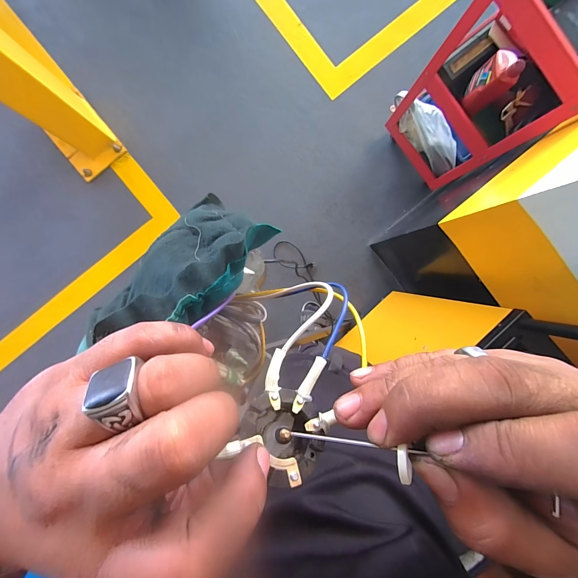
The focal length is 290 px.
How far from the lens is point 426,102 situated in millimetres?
1074

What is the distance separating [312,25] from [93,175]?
1.20m

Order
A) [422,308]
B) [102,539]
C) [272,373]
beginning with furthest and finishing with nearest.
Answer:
[422,308] → [272,373] → [102,539]

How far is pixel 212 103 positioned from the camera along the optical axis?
4.328 feet

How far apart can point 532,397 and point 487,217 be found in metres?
0.61

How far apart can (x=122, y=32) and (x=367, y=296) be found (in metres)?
1.59

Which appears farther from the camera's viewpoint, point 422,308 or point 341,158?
point 341,158

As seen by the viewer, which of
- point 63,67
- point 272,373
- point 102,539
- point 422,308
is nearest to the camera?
point 102,539

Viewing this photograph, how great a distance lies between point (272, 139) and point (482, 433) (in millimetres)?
1429

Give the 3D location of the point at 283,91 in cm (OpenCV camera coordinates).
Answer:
(-2.5, -88.5, 130.0)

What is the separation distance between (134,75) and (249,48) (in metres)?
0.53

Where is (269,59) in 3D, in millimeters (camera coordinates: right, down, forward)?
(-87, -1018, 1286)

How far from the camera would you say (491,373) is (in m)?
0.10

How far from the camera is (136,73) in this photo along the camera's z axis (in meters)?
1.30

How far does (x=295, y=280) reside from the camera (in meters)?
1.28

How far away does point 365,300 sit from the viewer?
134.4cm

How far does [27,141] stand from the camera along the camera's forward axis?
1314 millimetres

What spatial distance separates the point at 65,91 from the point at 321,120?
101.5cm

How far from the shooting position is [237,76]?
1301 mm

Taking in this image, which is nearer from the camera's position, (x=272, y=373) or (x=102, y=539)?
(x=102, y=539)

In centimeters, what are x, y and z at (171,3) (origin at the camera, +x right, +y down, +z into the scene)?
(-51.7, -125.3, 127.0)

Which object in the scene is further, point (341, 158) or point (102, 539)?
point (341, 158)

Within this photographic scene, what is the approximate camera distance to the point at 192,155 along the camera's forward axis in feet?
4.32
